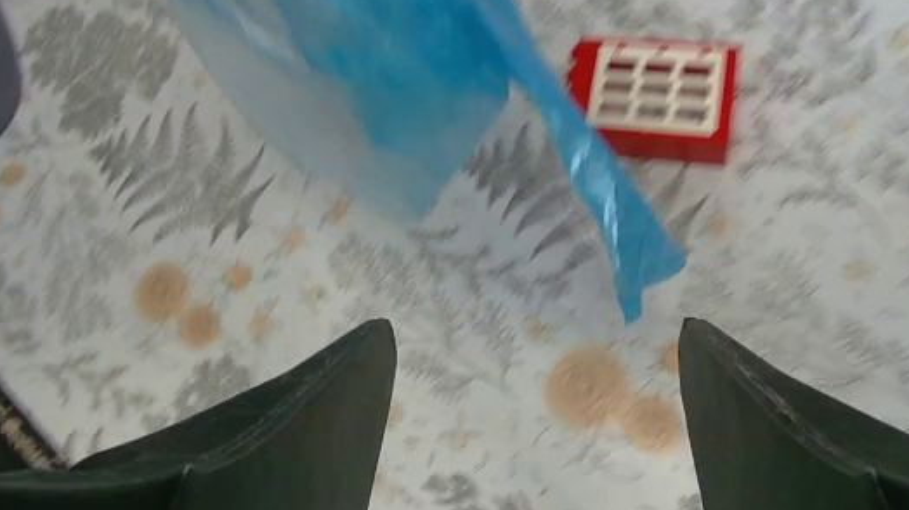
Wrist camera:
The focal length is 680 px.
Along the tool axis, the red toy block sits beyond the tool tip by 23.8 cm.
The left/right gap between the gripper fingers and the red toy block measures 6.5 cm to the right.
